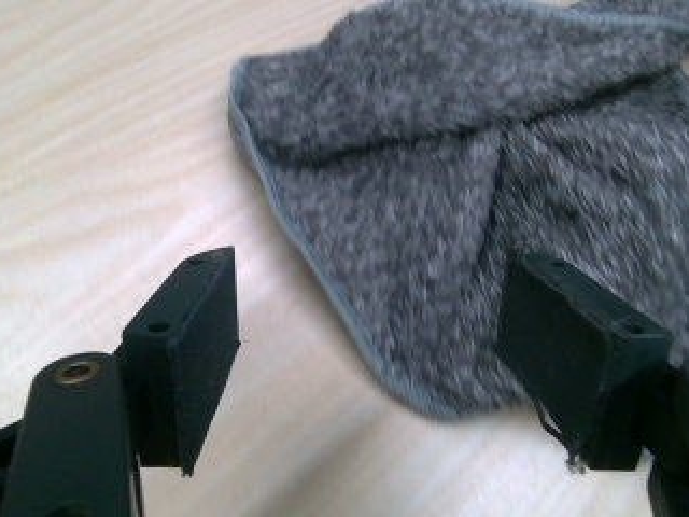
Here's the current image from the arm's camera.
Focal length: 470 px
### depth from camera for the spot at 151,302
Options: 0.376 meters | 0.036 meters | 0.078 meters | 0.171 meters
0.078 meters

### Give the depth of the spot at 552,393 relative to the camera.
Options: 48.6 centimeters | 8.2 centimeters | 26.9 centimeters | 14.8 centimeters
8.2 centimeters

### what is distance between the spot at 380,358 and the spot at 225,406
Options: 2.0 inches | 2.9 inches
2.0 inches

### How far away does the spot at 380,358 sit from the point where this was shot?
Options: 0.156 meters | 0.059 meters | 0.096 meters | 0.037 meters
0.156 meters

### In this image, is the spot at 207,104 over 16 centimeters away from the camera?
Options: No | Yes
Yes

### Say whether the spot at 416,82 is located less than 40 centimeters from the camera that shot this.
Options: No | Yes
Yes

